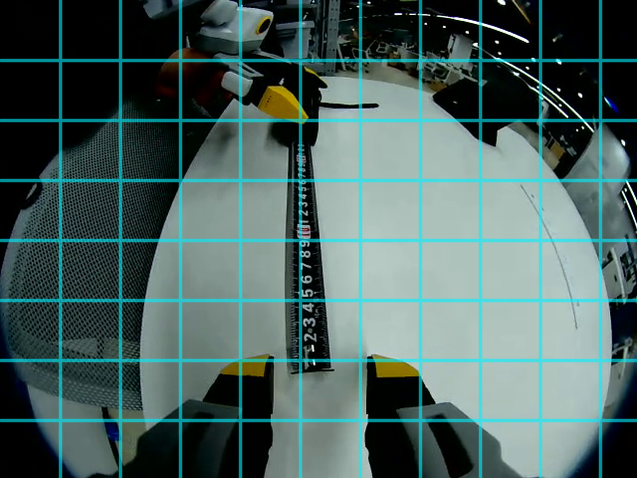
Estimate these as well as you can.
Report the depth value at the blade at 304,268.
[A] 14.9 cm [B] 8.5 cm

A

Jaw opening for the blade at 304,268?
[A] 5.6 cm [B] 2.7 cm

B

